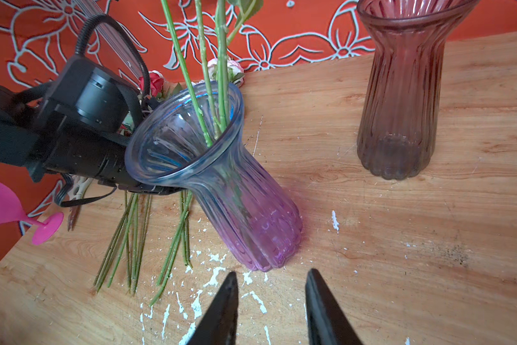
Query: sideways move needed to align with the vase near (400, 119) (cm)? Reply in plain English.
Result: To line the gripper up with the vase near (400, 119), it needs to move 14.6 centimeters to the right.
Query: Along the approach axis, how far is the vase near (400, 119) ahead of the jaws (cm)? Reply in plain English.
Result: In the gripper's forward direction, the gap from the tips to the vase near (400, 119) measures 18.3 centimeters.
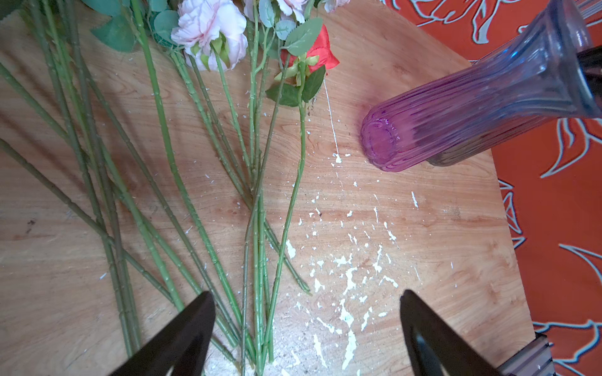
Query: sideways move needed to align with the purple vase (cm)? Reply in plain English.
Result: To line the gripper up with the purple vase, it needs to move 17.4 centimeters to the right.
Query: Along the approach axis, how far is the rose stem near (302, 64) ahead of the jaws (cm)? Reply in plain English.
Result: In the gripper's forward direction, the gap from the tips to the rose stem near (302, 64) measures 24.6 centimeters.
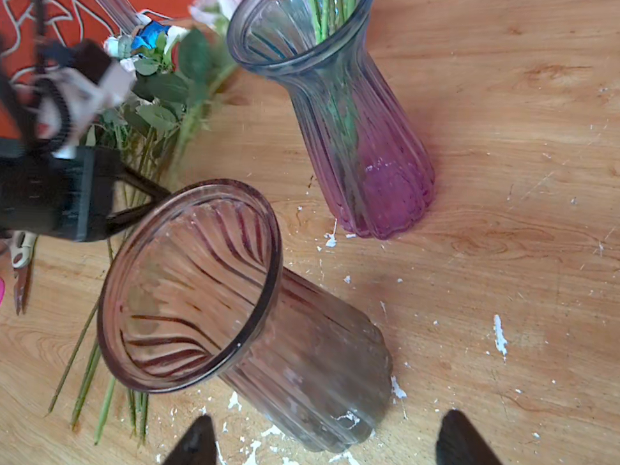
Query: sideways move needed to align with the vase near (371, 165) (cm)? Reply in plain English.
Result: To line the gripper up with the vase near (371, 165), it needs to move 3.1 centimeters to the right.
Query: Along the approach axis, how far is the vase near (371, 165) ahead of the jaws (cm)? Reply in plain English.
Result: In the gripper's forward direction, the gap from the tips to the vase near (371, 165) measures 26.0 centimeters.
